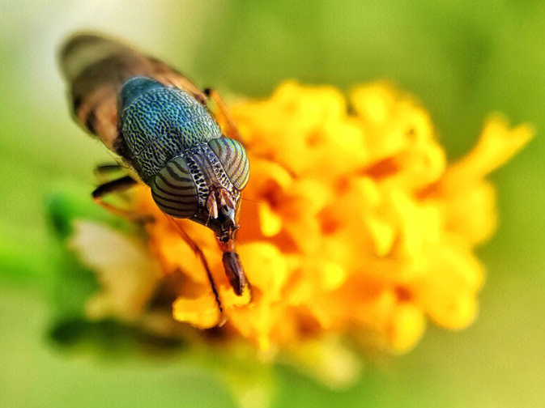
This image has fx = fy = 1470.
- Need to know how long the flower head at (303,246) is before moving on. Answer in cm.
- 1.2 cm
- The flower head at (303,246) — how wide is it in reality in cm?
- 0.7 cm
- What's the straight distance from the fly at (160,141) over to the flower head at (303,246) in cm?
- 0.5 cm
